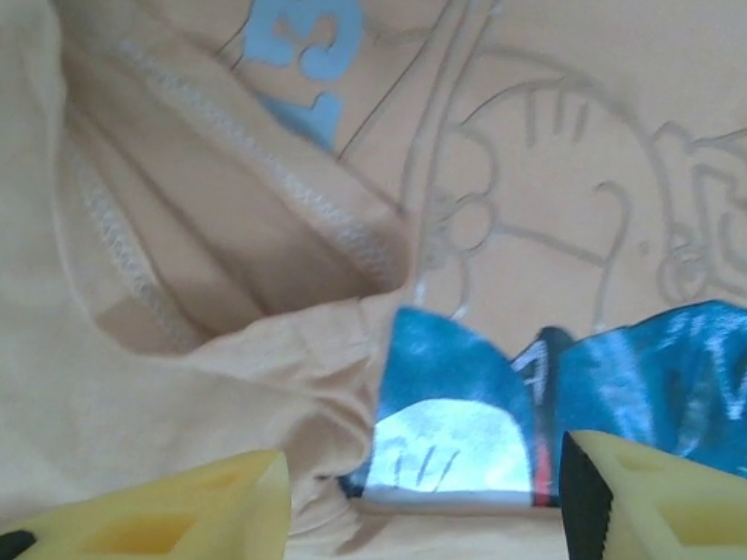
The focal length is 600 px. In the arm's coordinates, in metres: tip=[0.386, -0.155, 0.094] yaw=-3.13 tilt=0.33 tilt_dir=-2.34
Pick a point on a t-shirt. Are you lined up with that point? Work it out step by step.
T-shirt: pixel (667, 59)
Spot straight below the gripper: (362, 310)
Offset right in the image ~ 0.091 m
Offset up in the image ~ 0.067 m
Image right, in the arm's axes = (cos(yaw), sin(yaw)) = (cos(-3.13), sin(-3.13)) = (-1.000, -0.012)
Image up, in the arm's axes = (-sin(yaw), cos(yaw)) = (0.012, -1.000)
Move = offset right * image right + offset up * image up = 0.091 * (-1.000, -0.012) + 0.067 * (0.012, -1.000) = (-0.090, -0.068) m
New position = tip + move = (0.386, -0.155) + (-0.090, -0.068) = (0.296, -0.223) m
Length of the move = sqrt((-0.090)**2 + (-0.068)**2) = 0.113 m
Lined up (within 0.02 m)? 0.113 >= 0.02, so no
